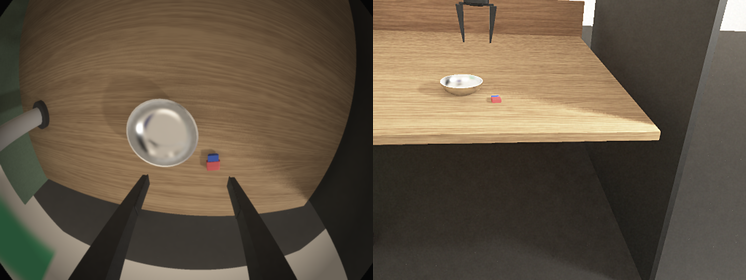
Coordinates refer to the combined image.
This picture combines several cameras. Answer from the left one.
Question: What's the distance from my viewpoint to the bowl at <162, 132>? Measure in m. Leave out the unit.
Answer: 0.266

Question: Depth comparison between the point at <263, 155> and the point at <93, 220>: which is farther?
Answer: point at <93, 220>

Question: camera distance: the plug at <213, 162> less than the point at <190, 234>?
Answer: yep

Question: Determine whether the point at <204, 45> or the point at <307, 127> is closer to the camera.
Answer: point at <204, 45>

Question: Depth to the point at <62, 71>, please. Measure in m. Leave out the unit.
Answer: 0.210

